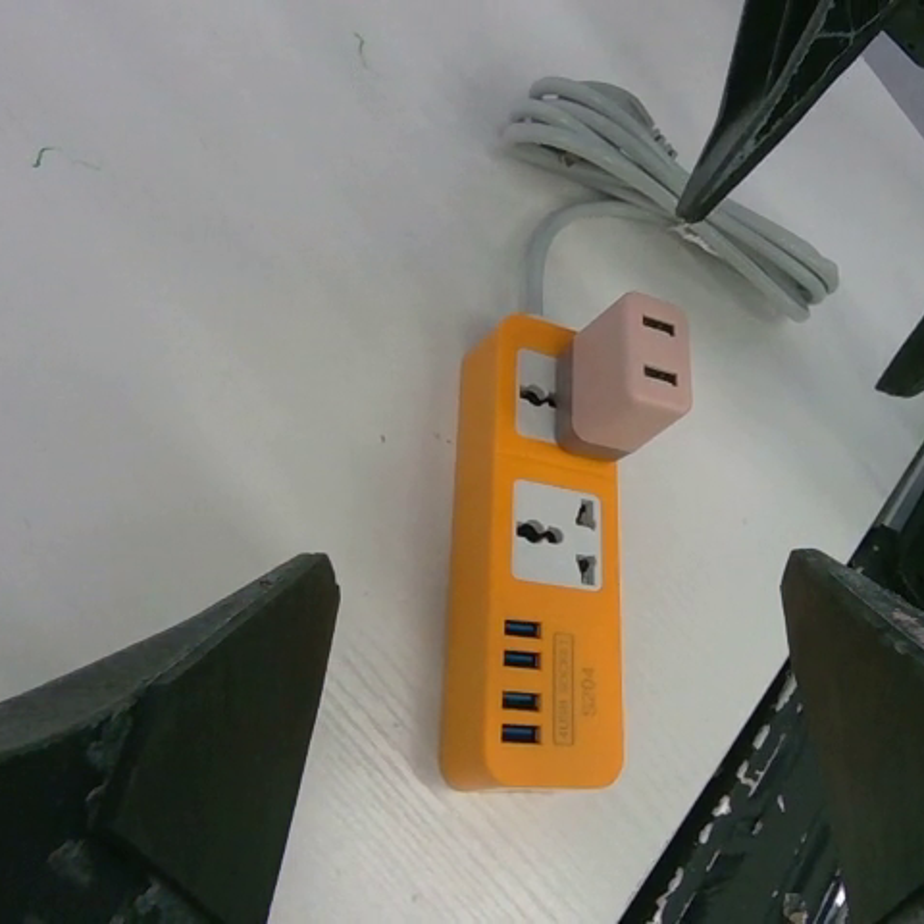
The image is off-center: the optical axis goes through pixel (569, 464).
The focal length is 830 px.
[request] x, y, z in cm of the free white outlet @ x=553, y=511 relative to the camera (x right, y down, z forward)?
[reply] (-0.5, 1.5, 27.5)
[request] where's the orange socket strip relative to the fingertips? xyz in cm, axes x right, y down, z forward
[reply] (-1.0, 4.2, 10.3)
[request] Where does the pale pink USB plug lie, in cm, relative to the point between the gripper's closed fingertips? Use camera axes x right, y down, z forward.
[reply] (1.9, -4.9, 10.4)
